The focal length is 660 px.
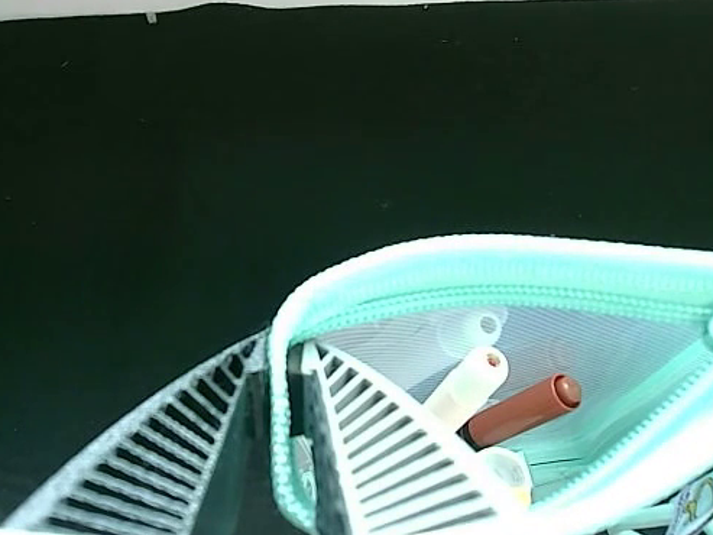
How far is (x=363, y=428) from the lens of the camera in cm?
10.6

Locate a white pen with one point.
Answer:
(469, 379)

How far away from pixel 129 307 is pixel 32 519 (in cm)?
21.4

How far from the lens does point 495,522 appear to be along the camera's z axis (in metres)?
0.085

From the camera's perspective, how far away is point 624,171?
1.053ft

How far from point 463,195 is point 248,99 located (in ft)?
0.371

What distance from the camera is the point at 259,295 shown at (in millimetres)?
295

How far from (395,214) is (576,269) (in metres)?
0.165

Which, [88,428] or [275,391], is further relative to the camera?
[88,428]

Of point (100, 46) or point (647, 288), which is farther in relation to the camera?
point (100, 46)

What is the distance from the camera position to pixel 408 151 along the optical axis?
31.6cm

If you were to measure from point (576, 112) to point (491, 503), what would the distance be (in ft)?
0.897

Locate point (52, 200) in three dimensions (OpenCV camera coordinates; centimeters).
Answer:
(-13.8, -3.1, 29.3)

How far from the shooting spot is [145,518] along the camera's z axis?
0.281ft

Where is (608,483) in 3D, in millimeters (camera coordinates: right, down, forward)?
(55, 47, 149)

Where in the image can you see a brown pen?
(527, 409)

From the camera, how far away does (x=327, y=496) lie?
0.104 meters

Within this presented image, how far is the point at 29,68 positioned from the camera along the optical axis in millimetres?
305
